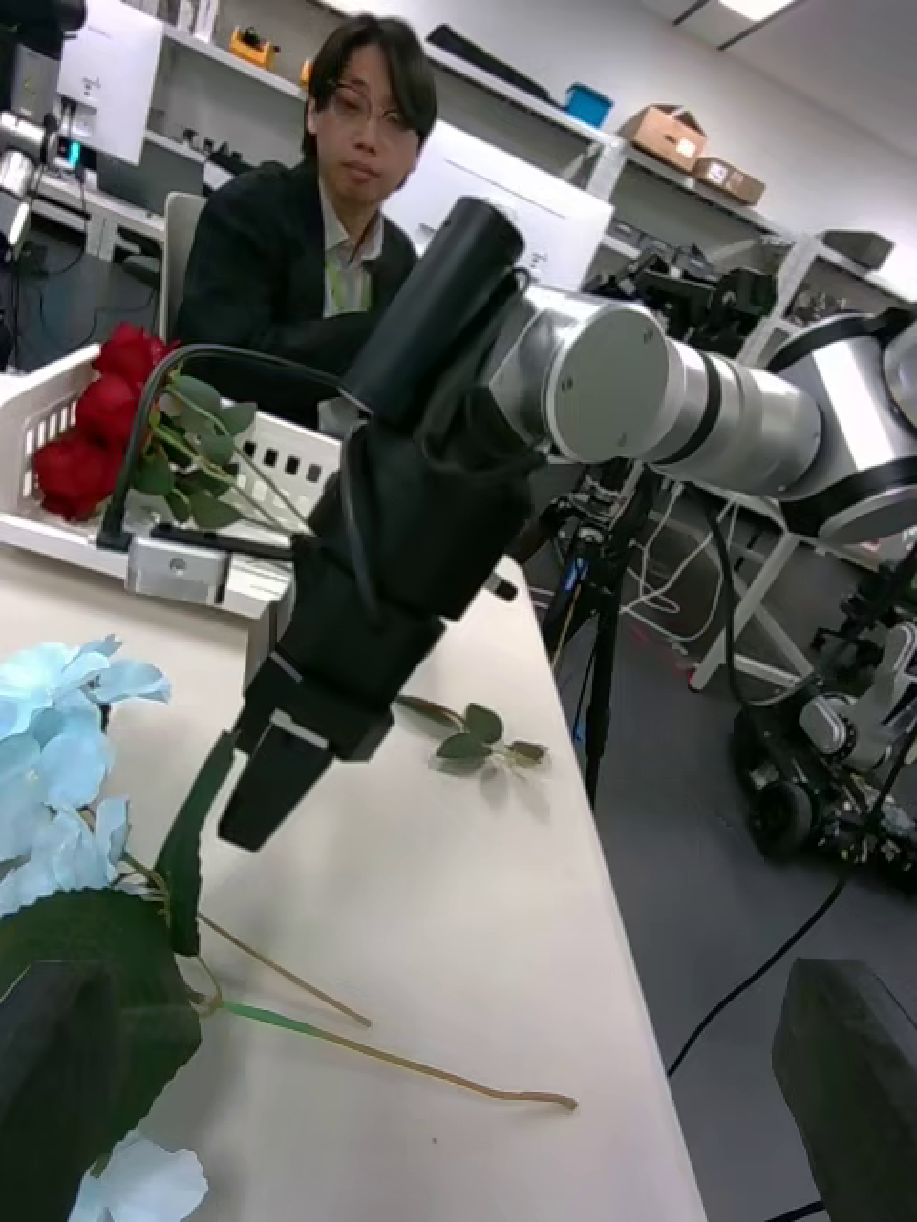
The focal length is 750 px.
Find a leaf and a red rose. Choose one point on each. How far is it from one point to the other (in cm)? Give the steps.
Leaf: pixel (482, 722), depth ≈ 66.1 cm
Red rose: pixel (75, 478), depth ≈ 65.4 cm
Gap in the image plane ≈ 41.7 cm
Depth gap = 66.1 - 65.4 = 0.7 cm
Straight-line distance = √(gap in the image plane² + depth gap²) = √(41.7² + 0.7²) = 41.7 cm
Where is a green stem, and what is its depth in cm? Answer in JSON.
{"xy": [230, 1007], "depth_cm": 36.8}
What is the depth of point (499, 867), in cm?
52.8
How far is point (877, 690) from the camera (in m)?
2.153
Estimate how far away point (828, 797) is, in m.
2.089
